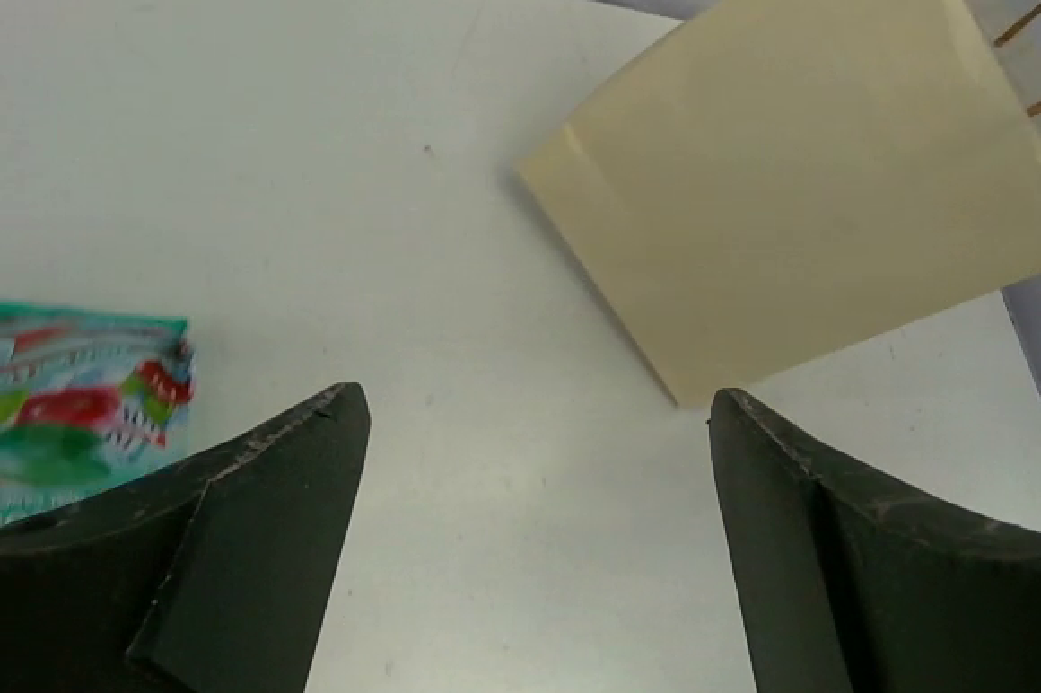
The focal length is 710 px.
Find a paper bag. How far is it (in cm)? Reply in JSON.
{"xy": [819, 167], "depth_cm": 36.8}
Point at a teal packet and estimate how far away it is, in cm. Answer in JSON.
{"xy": [97, 386], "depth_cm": 33.8}
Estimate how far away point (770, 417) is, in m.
0.12
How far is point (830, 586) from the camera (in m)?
0.08
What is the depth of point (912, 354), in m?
0.63
